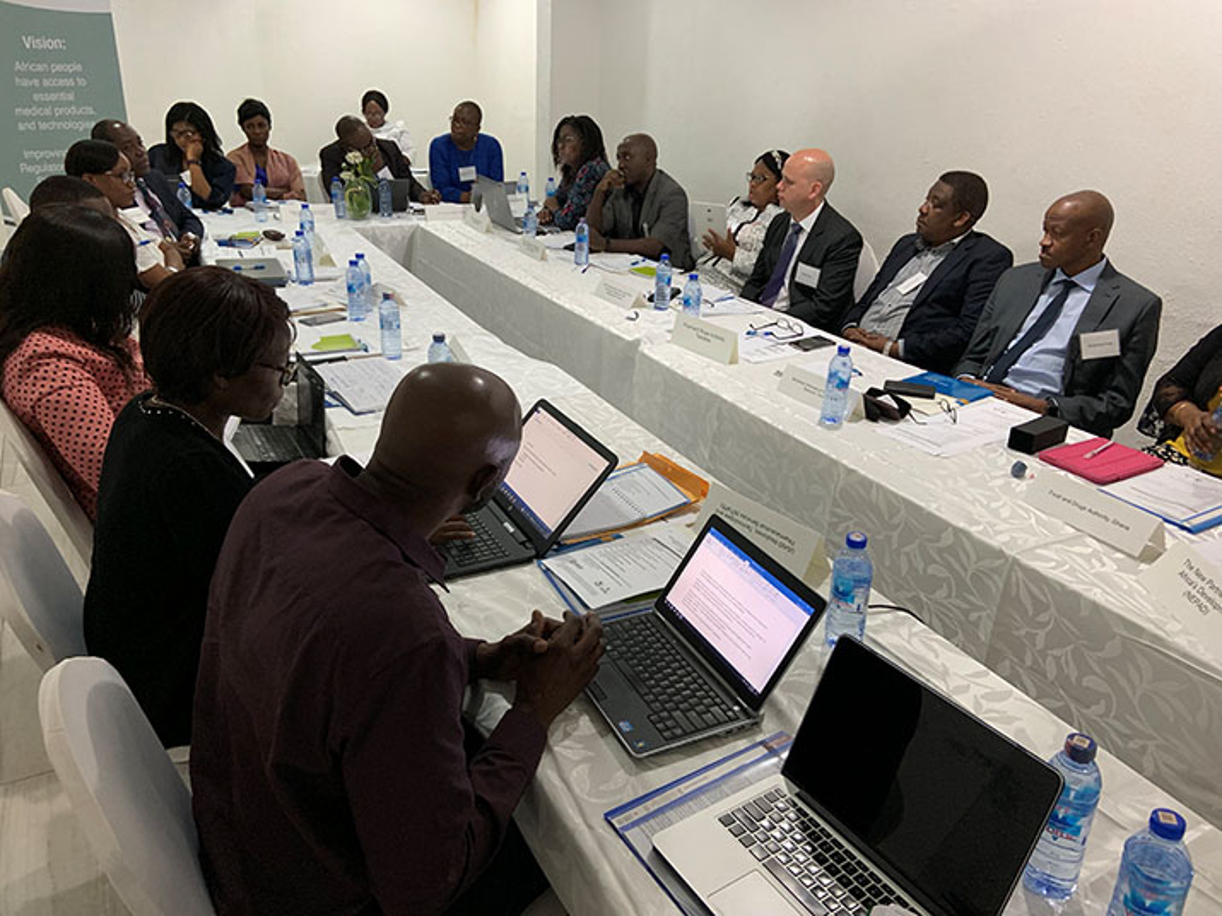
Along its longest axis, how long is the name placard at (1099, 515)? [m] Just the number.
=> 0.26
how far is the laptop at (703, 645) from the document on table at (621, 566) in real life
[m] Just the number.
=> 0.25
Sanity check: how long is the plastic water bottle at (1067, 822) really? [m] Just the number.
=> 0.18
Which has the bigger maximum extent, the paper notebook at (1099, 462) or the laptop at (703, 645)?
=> laptop
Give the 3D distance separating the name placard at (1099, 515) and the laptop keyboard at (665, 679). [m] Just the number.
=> 0.94
